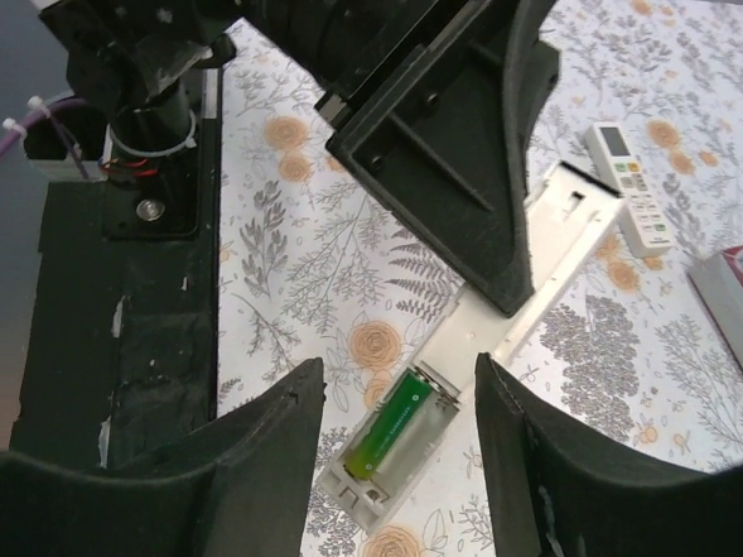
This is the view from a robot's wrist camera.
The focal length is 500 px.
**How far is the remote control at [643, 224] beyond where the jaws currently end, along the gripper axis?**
Approx. 10.6 inches

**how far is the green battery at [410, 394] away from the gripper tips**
Approx. 1.2 inches

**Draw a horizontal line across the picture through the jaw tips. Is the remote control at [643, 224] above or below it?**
Above

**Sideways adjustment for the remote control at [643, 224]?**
8.7 inches right

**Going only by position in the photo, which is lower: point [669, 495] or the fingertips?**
Point [669, 495]

